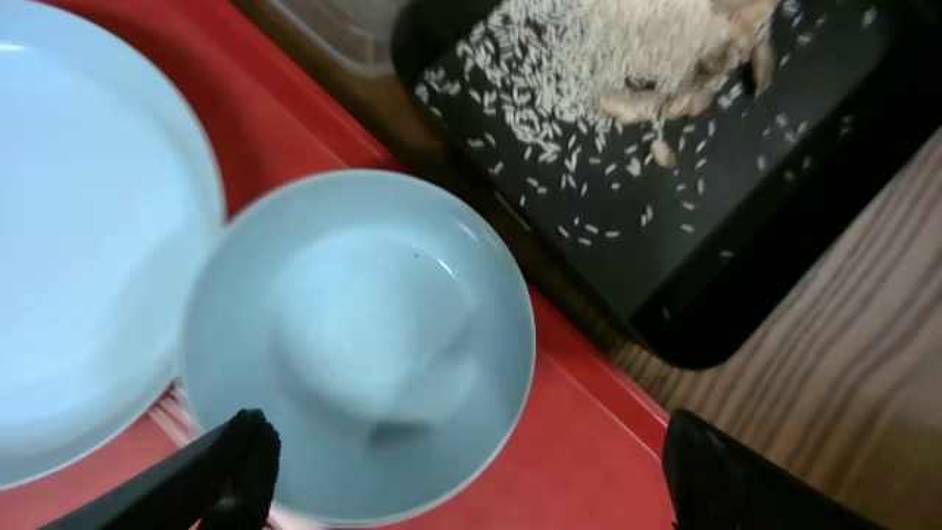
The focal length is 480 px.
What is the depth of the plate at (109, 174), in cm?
18.3
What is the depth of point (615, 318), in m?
0.21
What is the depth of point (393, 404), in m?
0.20
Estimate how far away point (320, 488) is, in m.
0.17
